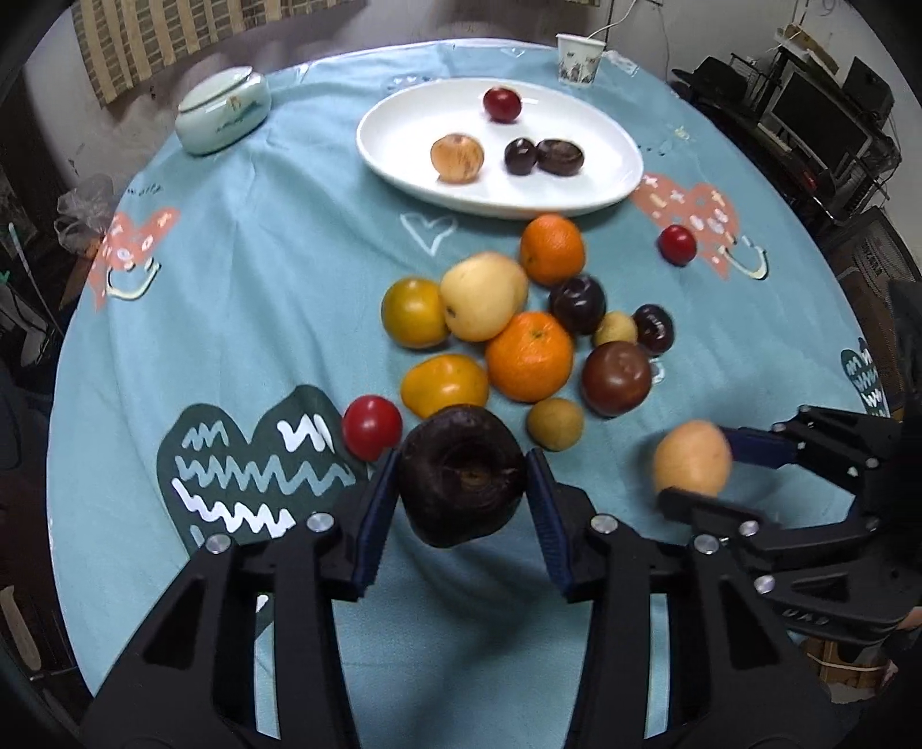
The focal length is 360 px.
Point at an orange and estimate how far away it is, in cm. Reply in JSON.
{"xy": [531, 356], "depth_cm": 16.5}
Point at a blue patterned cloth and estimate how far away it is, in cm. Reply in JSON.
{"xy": [260, 260], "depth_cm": 22.3}
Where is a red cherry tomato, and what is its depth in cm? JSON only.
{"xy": [372, 427], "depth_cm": 15.9}
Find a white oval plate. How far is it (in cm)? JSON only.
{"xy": [404, 133], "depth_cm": 28.2}
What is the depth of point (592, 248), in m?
0.237
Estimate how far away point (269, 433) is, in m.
0.174
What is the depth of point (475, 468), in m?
0.112
